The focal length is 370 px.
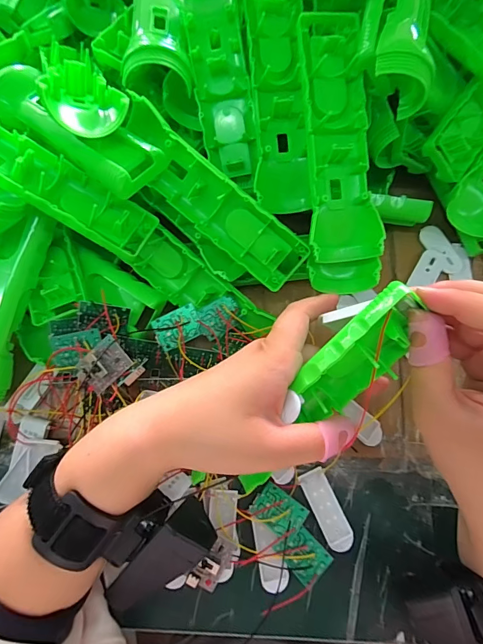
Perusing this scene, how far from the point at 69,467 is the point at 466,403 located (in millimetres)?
203

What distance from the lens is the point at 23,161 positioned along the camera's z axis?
0.791 feet

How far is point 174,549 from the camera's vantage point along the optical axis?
20.7 centimetres

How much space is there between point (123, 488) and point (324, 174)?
0.776 ft

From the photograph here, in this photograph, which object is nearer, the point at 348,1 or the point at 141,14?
the point at 348,1

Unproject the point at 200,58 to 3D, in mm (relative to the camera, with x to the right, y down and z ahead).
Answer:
(-31, -198, 279)

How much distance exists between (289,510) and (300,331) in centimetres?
14.1

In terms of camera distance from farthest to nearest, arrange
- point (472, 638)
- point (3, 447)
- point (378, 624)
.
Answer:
point (3, 447)
point (378, 624)
point (472, 638)

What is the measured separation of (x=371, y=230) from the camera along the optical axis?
260mm

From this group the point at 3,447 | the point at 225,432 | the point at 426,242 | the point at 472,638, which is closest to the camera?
the point at 225,432

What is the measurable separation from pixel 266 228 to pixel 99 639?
0.283 metres

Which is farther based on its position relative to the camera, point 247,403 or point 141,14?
point 141,14

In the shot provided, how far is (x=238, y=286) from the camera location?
32.1 centimetres

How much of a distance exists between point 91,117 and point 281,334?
0.596 feet

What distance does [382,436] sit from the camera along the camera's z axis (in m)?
0.294

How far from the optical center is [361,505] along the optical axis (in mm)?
283

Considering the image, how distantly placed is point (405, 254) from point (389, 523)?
22.2 cm

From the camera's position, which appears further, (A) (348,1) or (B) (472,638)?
(A) (348,1)

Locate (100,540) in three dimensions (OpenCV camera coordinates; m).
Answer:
(-0.073, 0.113, 0.193)

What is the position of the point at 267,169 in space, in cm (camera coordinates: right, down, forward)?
(1.9, -11.5, 28.2)

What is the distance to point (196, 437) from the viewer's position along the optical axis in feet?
0.605

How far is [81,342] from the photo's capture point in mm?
259

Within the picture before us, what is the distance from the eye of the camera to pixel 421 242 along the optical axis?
33.5cm
